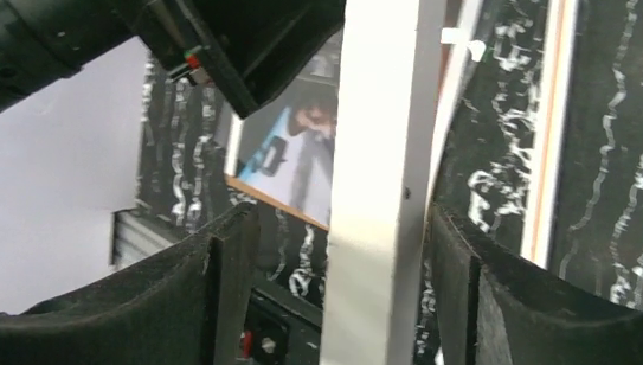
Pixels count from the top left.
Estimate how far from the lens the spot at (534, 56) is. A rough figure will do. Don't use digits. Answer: forty-two centimetres
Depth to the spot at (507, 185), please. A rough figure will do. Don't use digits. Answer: forty-four centimetres
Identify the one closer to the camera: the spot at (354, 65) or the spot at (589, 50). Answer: the spot at (354, 65)
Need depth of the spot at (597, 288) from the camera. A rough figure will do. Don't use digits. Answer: forty centimetres
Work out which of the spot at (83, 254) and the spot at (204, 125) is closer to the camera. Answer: the spot at (204, 125)
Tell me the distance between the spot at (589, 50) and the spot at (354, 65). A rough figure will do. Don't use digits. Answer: thirty-three centimetres
